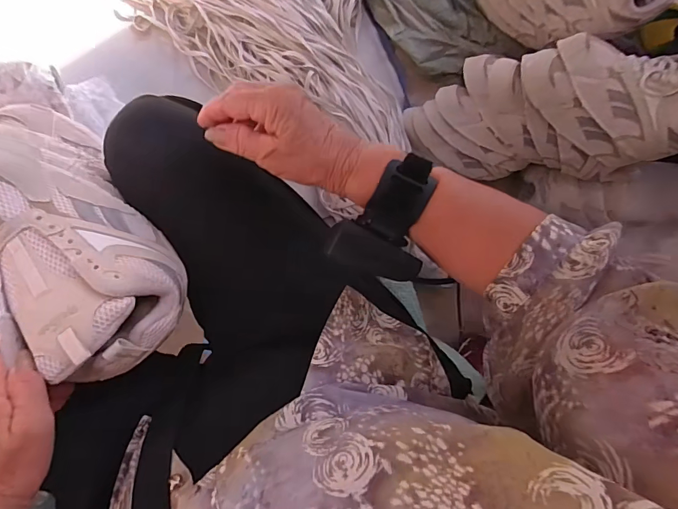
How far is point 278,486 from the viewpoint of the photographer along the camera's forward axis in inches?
8.00

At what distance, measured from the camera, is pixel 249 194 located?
0.37m

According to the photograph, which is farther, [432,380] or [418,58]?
[418,58]

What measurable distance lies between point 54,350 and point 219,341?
0.14 metres

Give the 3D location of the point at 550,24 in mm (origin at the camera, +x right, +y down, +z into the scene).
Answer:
(375, -410, 737)

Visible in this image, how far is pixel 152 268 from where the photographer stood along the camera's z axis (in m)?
0.30

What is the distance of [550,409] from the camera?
8.81 inches

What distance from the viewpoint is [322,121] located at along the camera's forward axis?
286mm

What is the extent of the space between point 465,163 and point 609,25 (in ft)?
0.94

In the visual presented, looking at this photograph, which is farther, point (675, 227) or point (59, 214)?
point (675, 227)

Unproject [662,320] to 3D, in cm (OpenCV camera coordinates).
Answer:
(17.9, 3.7, 23.2)

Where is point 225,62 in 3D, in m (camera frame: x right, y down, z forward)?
(-0.205, -0.346, 0.713)

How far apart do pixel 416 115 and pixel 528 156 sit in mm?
211

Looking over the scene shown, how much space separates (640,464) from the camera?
17.8 cm

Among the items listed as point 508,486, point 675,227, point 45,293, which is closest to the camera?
point 508,486

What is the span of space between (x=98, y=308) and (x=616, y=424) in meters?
0.31

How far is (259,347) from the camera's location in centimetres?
37.5

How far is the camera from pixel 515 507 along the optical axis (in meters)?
0.16

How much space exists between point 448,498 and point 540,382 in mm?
93

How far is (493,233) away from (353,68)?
1.887ft

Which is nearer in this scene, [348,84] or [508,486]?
[508,486]

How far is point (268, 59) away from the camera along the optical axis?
70.2cm

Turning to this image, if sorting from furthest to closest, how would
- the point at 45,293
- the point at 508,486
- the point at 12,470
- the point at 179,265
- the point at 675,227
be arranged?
1. the point at 675,227
2. the point at 179,265
3. the point at 45,293
4. the point at 12,470
5. the point at 508,486
